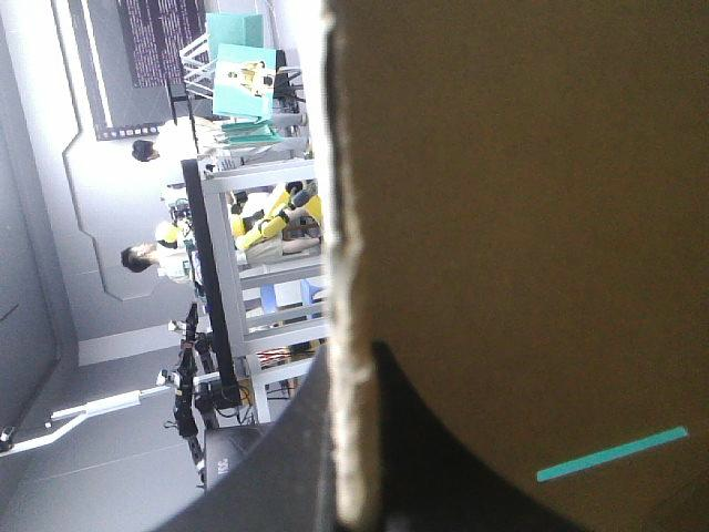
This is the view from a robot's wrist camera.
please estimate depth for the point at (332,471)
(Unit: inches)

2.8 inches

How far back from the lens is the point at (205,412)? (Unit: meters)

1.918 meters

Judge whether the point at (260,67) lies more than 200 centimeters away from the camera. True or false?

True

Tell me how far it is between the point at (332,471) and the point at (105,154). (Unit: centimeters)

525.5 centimeters

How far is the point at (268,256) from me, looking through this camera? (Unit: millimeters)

3484 millimeters

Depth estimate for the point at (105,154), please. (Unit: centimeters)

481.5 centimeters

